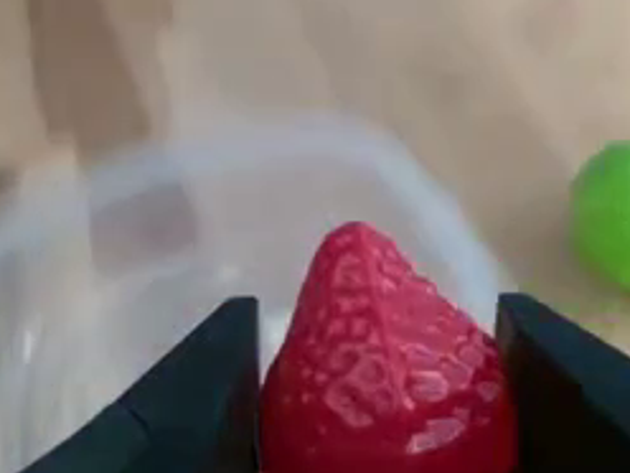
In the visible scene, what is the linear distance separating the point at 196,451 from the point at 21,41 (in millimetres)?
372

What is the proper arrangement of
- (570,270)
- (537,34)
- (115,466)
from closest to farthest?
(115,466), (570,270), (537,34)

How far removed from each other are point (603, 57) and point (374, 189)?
11.5 centimetres

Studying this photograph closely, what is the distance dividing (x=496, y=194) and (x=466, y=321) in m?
0.220

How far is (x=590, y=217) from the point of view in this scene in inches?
10.34

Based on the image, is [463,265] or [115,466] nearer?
[115,466]

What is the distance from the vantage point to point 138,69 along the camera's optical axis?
0.373m

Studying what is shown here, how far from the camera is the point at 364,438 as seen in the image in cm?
8.4

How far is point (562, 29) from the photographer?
35.3 centimetres

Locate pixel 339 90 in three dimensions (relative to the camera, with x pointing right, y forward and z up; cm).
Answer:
(1.0, 34.9, 6.2)

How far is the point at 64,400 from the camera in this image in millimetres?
284

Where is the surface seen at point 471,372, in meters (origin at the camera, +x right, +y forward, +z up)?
(0.017, 0.090, -0.015)

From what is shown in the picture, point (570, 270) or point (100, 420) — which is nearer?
point (100, 420)

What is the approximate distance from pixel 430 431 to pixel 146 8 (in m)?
0.352

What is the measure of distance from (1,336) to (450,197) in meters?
0.173

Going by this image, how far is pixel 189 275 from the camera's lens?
305 mm

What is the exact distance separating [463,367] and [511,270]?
8.10 inches

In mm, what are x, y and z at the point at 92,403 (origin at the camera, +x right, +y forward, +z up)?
(-75, 282, -56)

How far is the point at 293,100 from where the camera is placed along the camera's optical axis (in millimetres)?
350

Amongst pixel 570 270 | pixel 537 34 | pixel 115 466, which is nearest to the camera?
pixel 115 466

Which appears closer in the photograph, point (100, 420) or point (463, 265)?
point (100, 420)

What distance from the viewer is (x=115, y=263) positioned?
1.030ft

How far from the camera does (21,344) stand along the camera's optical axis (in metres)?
0.298
